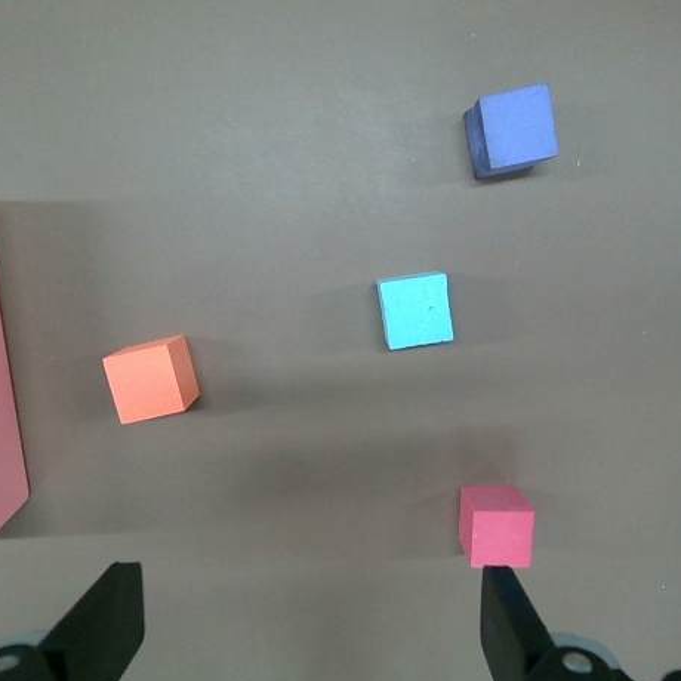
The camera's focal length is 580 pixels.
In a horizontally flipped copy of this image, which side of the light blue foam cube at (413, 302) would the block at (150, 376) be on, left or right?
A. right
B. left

A.

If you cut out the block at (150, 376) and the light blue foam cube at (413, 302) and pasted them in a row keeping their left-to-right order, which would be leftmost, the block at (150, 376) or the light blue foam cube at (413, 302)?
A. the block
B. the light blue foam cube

A.

